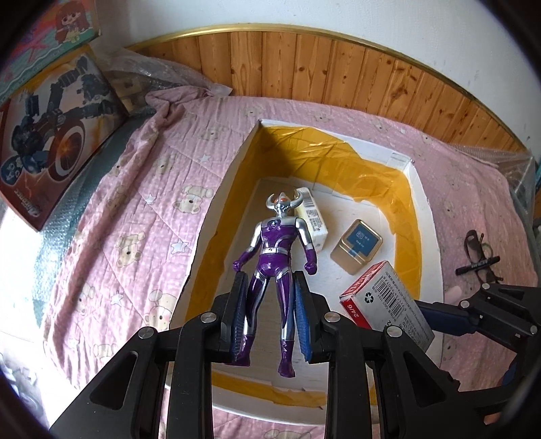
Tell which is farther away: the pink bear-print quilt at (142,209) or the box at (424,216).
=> pink bear-print quilt
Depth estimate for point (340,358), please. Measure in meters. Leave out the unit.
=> 0.056
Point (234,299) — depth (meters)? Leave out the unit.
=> 0.093
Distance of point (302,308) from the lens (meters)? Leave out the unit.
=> 0.088
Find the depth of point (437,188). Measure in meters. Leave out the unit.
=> 0.374
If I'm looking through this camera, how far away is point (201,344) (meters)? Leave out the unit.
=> 0.062
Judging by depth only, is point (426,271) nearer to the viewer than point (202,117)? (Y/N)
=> Y
